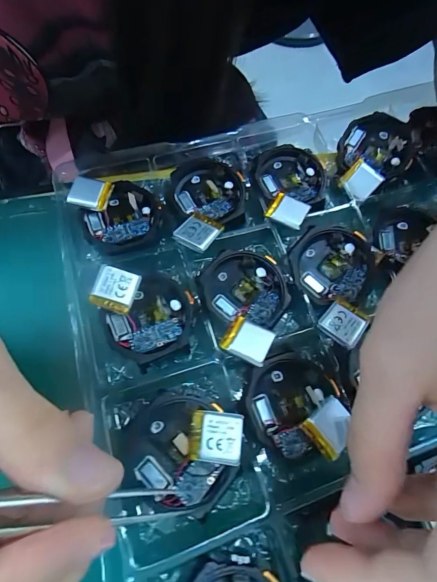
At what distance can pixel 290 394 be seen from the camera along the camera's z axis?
0.573ft

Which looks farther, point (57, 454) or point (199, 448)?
point (199, 448)

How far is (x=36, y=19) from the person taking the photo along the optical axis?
0.194 m

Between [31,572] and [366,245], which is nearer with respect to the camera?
[31,572]

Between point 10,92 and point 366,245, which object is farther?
point 10,92

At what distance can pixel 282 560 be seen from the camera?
139mm

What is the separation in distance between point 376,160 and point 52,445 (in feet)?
0.832

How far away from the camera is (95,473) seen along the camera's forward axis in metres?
0.087

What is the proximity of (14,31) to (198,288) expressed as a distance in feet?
0.618

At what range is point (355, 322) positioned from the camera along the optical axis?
0.174 metres

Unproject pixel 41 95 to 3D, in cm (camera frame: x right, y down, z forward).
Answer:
(-13.2, -14.6, 24.3)

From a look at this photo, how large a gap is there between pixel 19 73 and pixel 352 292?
0.851ft

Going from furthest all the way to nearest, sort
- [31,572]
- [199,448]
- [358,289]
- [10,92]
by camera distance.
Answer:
[10,92]
[358,289]
[199,448]
[31,572]

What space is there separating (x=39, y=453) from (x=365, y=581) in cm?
9.4

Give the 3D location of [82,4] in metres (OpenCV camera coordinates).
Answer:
(-0.079, -0.167, 0.190)

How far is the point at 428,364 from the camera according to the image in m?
0.089

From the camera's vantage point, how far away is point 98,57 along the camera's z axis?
8.80 inches

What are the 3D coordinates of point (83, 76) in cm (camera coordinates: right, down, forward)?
(-9.7, -15.4, 23.5)

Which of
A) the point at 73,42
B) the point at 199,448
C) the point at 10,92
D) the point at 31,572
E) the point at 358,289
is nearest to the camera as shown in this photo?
the point at 31,572

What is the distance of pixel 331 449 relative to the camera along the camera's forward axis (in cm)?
15.3

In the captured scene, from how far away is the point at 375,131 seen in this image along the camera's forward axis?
237 mm

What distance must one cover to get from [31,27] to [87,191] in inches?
4.06

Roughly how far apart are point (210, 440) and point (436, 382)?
95mm
